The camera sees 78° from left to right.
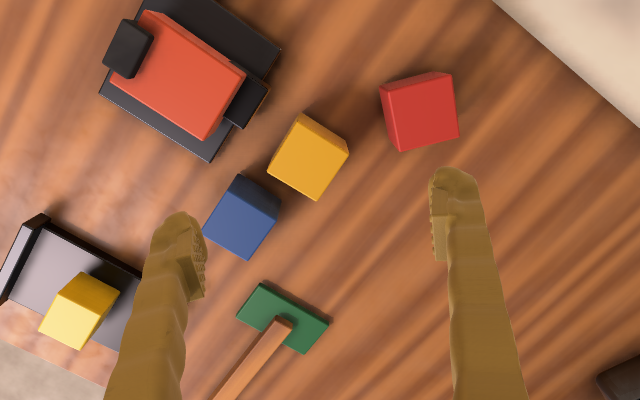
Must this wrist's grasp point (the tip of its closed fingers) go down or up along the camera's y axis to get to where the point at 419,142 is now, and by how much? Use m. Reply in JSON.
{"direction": "up", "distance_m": 0.052}

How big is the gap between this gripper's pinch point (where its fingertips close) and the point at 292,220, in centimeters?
22.4

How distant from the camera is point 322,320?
1.414 feet

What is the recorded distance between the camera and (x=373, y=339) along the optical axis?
0.448 metres

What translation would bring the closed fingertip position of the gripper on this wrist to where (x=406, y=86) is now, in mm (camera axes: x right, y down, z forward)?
(68, -93, 130)

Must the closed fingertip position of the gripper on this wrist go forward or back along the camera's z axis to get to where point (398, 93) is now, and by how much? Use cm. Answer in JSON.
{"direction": "forward", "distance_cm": 13.1}

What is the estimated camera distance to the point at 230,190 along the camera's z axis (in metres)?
0.333

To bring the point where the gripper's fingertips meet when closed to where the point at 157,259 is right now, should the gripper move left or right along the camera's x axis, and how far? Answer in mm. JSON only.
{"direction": "left", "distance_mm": 55}

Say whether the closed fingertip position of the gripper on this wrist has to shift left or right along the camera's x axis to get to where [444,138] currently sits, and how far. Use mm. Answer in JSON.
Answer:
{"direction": "right", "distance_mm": 101}

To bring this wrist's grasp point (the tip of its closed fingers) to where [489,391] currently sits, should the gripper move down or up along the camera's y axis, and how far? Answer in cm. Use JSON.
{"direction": "down", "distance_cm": 2.6}

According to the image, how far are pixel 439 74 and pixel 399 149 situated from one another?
0.217 feet

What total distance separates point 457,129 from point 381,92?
0.071 metres

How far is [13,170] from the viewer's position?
377 mm

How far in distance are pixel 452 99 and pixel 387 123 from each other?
0.061 meters

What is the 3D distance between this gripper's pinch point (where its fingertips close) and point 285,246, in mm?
239

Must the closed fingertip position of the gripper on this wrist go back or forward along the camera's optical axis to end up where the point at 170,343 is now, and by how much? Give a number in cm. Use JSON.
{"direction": "back", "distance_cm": 7.4}

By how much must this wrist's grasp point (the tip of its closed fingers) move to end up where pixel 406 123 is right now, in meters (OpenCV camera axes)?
(0.070, -0.067, 0.139)

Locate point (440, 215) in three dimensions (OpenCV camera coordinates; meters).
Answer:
(0.040, 0.005, 0.131)

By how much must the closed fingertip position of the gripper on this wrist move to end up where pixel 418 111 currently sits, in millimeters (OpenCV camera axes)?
(79, -75, 136)

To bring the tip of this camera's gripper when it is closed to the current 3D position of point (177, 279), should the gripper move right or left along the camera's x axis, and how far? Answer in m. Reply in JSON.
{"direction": "left", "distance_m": 0.044}
